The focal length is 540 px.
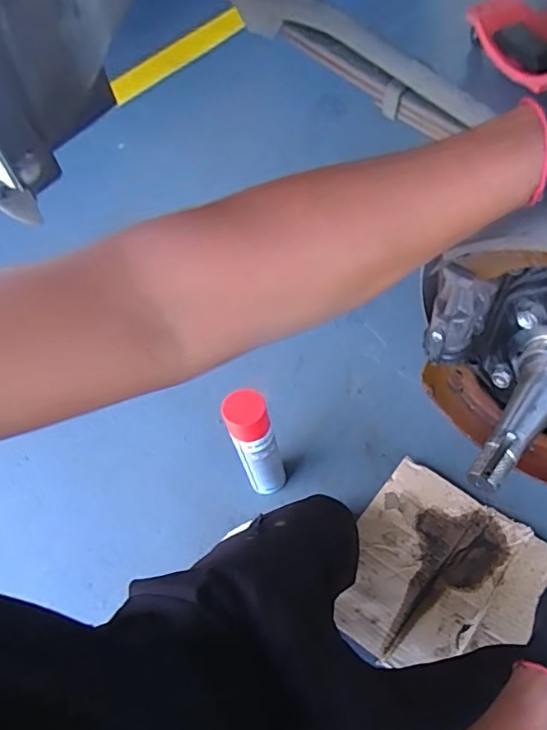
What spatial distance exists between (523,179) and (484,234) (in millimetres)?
62

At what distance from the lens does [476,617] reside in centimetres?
75.0

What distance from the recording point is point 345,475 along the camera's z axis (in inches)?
41.44

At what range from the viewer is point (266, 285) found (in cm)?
31.1

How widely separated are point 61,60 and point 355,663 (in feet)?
1.97

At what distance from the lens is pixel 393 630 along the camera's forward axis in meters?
0.78

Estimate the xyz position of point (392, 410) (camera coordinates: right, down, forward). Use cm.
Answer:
(26.0, 10.5, 109.7)

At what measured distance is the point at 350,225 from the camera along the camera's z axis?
0.31 m

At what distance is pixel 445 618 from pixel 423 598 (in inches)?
1.91

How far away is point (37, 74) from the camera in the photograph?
0.49 m

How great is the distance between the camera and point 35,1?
1.488ft

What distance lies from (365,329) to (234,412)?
0.41m

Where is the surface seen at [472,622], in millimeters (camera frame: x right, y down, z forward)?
(320, 410, 747)

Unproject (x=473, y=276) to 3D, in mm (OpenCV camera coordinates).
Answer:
(164, -64, 431)

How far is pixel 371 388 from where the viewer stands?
1103mm

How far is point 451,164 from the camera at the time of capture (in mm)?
318
